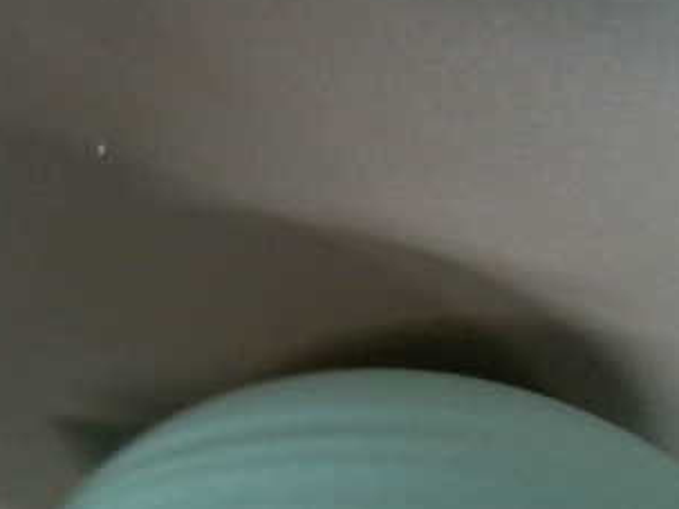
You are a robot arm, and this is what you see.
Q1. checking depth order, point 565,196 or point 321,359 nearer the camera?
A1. point 565,196

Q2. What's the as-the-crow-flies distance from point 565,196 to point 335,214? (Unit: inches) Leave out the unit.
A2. 1.3

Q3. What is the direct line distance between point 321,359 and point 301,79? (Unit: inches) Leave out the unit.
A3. 2.1

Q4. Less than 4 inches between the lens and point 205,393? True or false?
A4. false

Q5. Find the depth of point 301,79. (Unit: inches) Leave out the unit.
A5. 4.7

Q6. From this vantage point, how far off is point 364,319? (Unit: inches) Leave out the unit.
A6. 5.8

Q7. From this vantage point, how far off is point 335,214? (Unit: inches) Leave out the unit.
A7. 5.3

